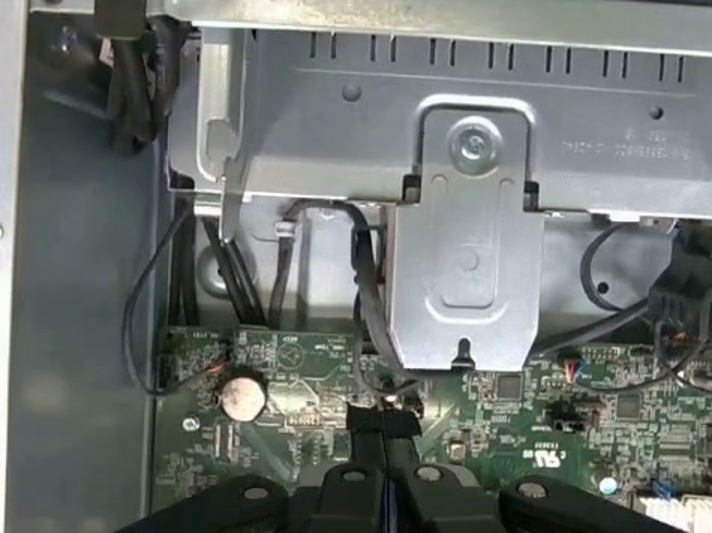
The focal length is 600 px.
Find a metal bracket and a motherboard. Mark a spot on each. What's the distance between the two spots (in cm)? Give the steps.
Metal bracket: pixel (465, 246), depth: about 19.4 cm
Motherboard: pixel (666, 440), depth: about 28.5 cm
Gap in the image plane: about 15.4 cm
Depth gap = 28.5 - 19.4 = 9.1 cm
Distance = sqrt(gap in the image plane^2 + depth gap^2) = sqrt(15.4^2 + 9.1^2) = 17.9 cm
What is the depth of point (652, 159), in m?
0.20
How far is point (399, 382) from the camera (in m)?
0.28
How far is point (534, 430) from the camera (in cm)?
28.2
